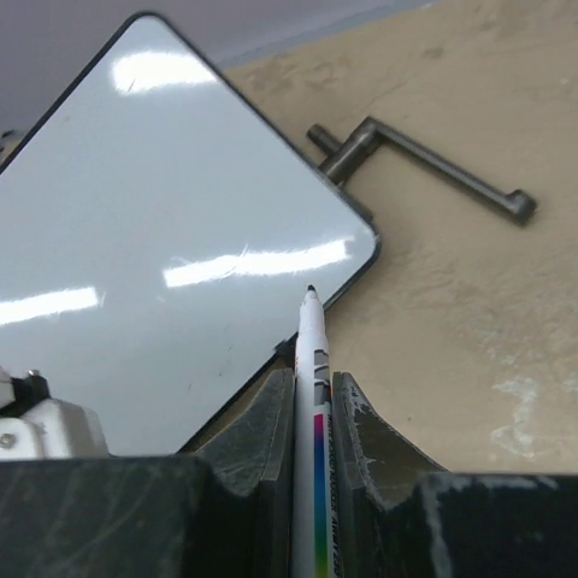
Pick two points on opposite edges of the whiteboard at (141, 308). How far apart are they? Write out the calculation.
Actual size ≈ 29.0 cm
Endpoints: (1, 170), (232, 397)
Size in pixels = √((232 - 1)² + (397 - 170)²) = 324 px
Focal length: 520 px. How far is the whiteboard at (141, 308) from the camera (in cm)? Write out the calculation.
Distance = focal length × actual size / size in pixels = 520 × 29.0 / 324 = 46.5 cm
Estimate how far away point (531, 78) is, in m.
0.480
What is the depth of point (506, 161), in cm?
46.5
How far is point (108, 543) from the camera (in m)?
0.031
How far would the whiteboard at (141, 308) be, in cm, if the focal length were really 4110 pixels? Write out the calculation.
Distance = focal length × actual size / size in pixels = 4110 × 29.0 / 324 = 367.9 cm
